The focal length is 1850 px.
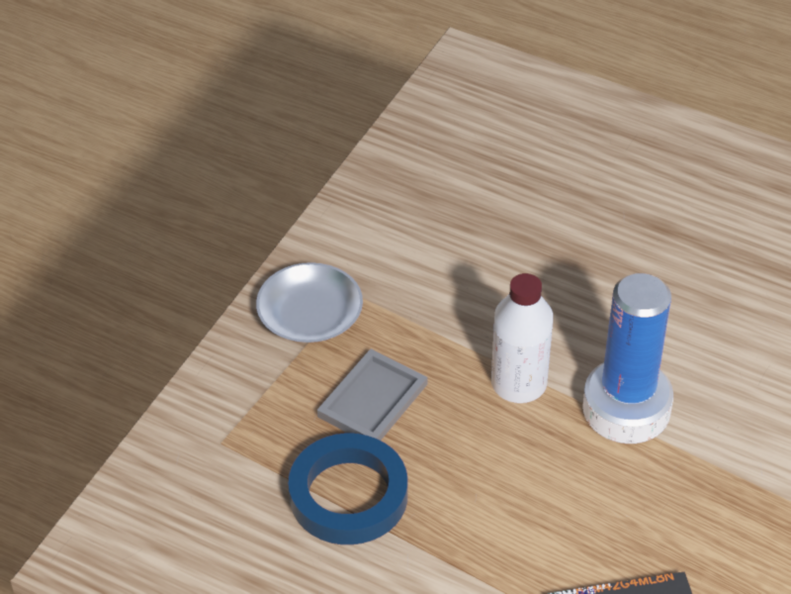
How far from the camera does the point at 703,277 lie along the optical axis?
1.924 m

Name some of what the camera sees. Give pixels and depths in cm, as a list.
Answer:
- bottle [521, 342]: 174.3 cm

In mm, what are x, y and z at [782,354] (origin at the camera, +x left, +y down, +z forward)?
(-389, 58, 1853)

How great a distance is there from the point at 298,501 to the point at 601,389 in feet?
1.029

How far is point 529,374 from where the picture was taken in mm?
1780

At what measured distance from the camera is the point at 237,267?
3132 millimetres

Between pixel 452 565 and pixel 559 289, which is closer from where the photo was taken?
pixel 452 565

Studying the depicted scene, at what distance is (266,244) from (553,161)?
1.197m

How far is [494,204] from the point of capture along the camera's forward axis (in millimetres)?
1997

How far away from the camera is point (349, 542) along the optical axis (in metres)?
1.696

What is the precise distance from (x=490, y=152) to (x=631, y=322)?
43.2cm

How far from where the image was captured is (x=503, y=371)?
178.5 centimetres

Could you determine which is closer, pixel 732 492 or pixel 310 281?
pixel 732 492

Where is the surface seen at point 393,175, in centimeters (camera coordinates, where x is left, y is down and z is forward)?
(0.3, -13.3, 202.8)

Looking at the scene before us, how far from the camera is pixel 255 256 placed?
10.332 feet

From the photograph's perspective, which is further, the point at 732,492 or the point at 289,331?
the point at 289,331

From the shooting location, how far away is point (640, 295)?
1.677m

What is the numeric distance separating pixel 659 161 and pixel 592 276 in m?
0.193
